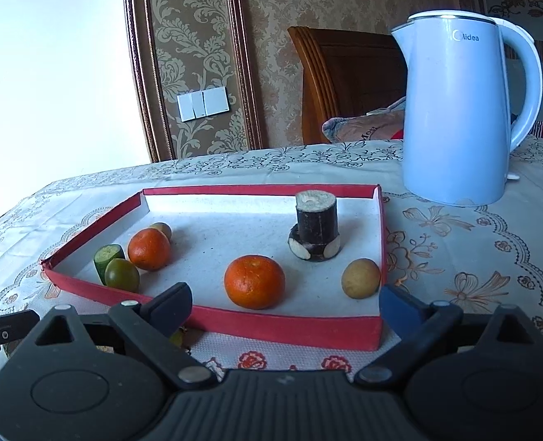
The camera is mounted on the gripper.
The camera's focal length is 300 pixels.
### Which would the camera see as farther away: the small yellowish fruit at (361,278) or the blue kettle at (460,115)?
blue kettle

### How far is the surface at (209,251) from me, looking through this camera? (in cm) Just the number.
30.7

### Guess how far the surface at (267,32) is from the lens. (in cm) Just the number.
105.4

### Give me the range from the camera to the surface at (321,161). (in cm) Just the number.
51.5

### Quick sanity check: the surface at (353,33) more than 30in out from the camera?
Yep

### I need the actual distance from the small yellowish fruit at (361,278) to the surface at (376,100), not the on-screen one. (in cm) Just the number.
132.5

